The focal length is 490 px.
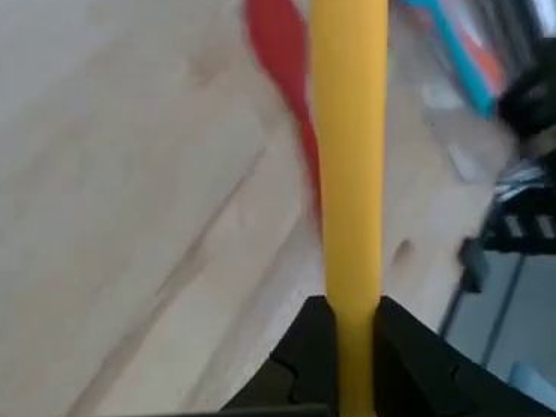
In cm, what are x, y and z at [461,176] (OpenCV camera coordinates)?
(16.5, -2.8, 42.9)

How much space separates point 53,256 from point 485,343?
7.476 ft

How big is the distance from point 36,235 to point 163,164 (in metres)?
0.066

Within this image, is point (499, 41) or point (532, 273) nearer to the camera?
point (499, 41)

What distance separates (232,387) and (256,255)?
74 mm

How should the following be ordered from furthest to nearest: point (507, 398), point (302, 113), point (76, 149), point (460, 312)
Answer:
point (460, 312) → point (302, 113) → point (76, 149) → point (507, 398)

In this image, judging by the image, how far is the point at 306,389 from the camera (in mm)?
64

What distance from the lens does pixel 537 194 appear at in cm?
59.2

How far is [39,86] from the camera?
20.6 cm

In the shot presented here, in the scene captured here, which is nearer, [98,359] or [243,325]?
[98,359]

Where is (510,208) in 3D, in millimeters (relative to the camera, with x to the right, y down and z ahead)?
(306, 0, 626)

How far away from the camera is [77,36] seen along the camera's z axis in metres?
0.217

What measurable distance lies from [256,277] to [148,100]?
0.110m

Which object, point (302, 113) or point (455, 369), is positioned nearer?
point (455, 369)

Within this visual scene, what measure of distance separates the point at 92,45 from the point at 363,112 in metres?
0.179

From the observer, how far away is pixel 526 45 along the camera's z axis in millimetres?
482

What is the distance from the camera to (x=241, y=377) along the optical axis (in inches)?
10.55

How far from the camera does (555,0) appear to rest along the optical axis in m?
0.493

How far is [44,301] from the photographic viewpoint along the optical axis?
0.671ft

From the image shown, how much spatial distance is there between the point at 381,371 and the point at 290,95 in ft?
0.759

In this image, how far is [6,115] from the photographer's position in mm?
198

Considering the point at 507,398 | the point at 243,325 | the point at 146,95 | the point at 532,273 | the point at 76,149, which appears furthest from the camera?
the point at 532,273

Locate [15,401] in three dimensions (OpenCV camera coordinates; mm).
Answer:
(-104, 77, 196)
